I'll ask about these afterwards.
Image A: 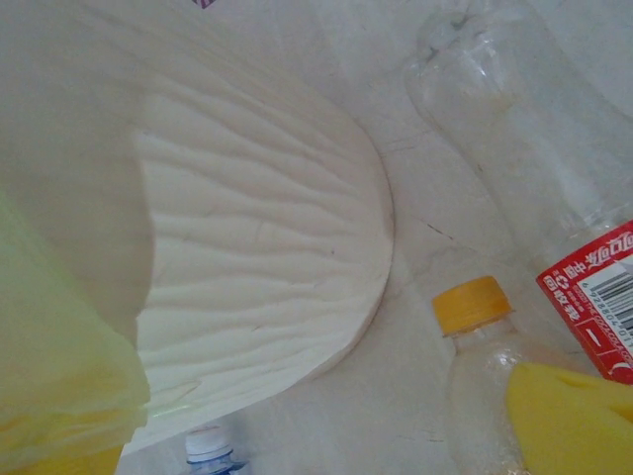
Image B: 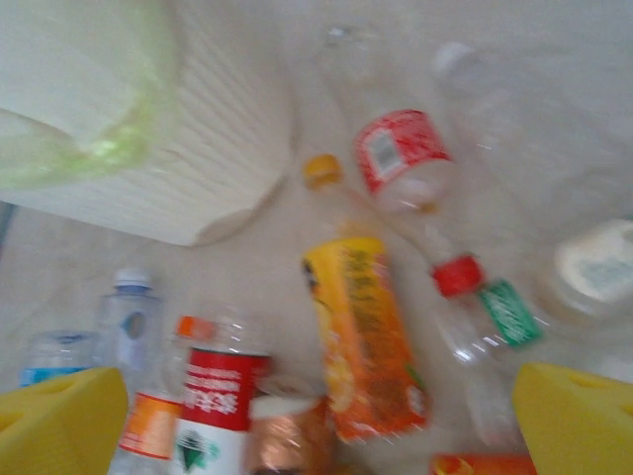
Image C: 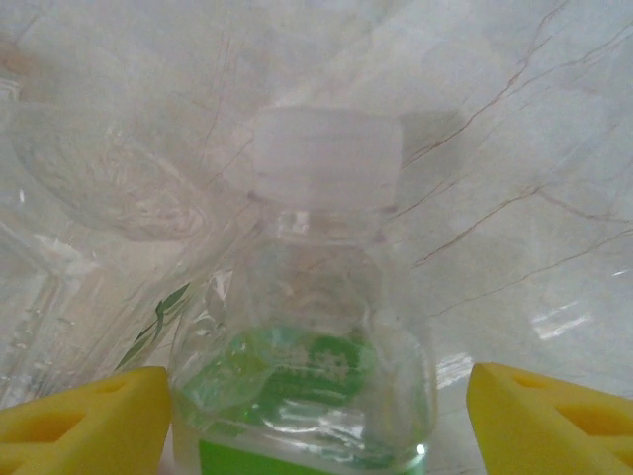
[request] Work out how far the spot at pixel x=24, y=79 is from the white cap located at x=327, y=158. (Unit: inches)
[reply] The distance separating the spot at pixel x=24, y=79 and the white cap located at x=327, y=158 is roughly 4.3 in.
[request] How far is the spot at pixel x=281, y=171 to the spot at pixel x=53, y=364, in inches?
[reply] The spot at pixel x=53, y=364 lies at a distance from the spot at pixel x=281, y=171 of about 4.7 in.
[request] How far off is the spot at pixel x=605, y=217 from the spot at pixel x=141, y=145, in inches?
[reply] The estimated distance from the spot at pixel x=605, y=217 to the spot at pixel x=141, y=145 is 5.4 in.
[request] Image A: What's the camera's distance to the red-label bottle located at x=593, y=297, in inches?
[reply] From the lens, the red-label bottle located at x=593, y=297 is about 4.8 in away.
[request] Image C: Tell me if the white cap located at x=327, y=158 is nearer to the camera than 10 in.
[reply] yes
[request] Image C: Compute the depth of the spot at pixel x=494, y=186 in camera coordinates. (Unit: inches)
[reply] In camera coordinates, the spot at pixel x=494, y=186 has a depth of 4.2 in.
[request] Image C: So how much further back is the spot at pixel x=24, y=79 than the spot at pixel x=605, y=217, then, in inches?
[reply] The distance from the camera to the spot at pixel x=24, y=79 exceeds that to the spot at pixel x=605, y=217 by 1.2 in.
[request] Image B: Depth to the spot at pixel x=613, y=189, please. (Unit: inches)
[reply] The distance from the camera to the spot at pixel x=613, y=189 comes out to 8.1 in.
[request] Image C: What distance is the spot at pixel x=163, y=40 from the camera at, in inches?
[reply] The distance from the camera to the spot at pixel x=163, y=40 is 4.6 in.
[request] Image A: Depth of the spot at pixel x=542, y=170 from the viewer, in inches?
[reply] The distance between the lens and the spot at pixel x=542, y=170 is 7.3 in.
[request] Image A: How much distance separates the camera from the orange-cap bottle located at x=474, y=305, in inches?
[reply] The depth of the orange-cap bottle located at x=474, y=305 is 6.3 in.
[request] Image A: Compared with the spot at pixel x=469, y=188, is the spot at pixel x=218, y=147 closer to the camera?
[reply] yes
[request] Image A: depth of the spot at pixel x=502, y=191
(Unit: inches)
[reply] The depth of the spot at pixel x=502, y=191 is 7.7 in.
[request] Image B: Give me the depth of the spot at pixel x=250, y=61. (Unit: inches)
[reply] The camera sees the spot at pixel x=250, y=61 at a depth of 11.8 in.
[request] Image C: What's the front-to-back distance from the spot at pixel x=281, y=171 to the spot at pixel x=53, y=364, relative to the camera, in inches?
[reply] Depth-wise, the spot at pixel x=53, y=364 exceeds the spot at pixel x=281, y=171 by 1.3 in.
